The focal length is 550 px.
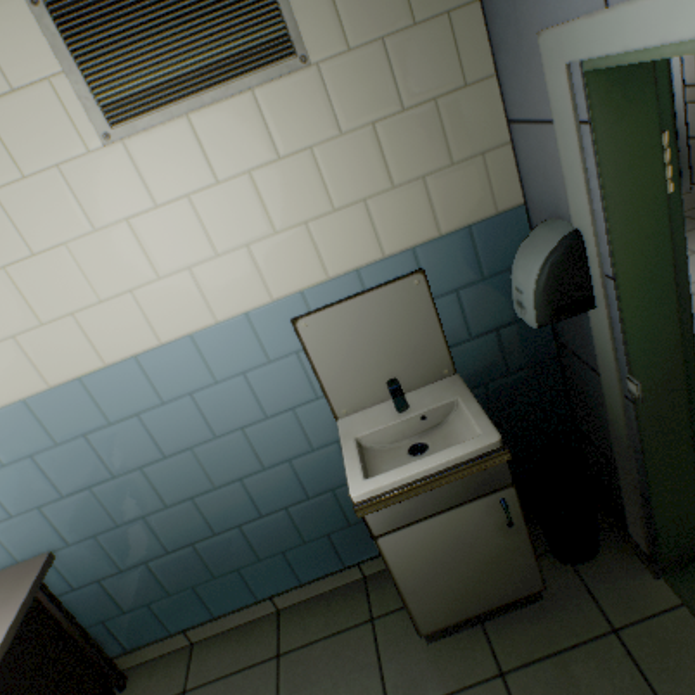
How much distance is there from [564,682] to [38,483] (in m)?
2.39

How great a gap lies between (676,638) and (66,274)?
2781 millimetres

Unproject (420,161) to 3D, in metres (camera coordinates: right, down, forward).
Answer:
(0.30, -0.73, 2.19)

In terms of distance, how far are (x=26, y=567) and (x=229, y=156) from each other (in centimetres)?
208

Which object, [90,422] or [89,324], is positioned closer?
[89,324]

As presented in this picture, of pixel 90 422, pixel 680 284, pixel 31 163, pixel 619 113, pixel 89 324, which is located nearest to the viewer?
pixel 619 113

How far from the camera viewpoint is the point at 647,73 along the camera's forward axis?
60.1 inches

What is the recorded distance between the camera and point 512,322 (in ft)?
8.16

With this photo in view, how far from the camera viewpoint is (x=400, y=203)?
7.36ft

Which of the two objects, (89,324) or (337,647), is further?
(337,647)

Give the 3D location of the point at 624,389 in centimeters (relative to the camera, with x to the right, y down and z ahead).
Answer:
(102, 16, 196)

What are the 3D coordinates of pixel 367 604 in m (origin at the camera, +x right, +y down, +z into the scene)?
(0.11, 1.32, 2.78)

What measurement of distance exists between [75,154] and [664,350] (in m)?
2.20

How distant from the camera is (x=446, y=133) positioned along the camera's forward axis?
2164 mm

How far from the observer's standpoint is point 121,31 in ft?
6.38

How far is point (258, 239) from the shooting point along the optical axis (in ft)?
7.37

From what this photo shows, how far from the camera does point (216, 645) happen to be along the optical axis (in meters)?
2.92

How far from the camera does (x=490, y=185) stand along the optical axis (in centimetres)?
225

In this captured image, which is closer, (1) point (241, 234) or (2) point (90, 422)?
(1) point (241, 234)

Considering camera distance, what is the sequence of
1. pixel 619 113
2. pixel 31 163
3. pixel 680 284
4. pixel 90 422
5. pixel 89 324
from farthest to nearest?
pixel 90 422 → pixel 89 324 → pixel 31 163 → pixel 680 284 → pixel 619 113

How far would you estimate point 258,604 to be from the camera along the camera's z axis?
2.93m

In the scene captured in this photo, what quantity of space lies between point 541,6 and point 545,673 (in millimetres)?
2368

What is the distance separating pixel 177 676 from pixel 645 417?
102 inches
